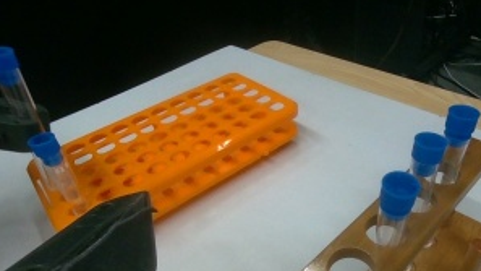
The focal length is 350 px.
Ignoring left and right, is the blue cap at (400, 187) up or down from the blue-capped test tube at (462, 114) in the picture?
Answer: down
Please say which way the blue-capped test tube at (462, 114) must be moved horizontally for it to be centred in this photo.
Answer: left
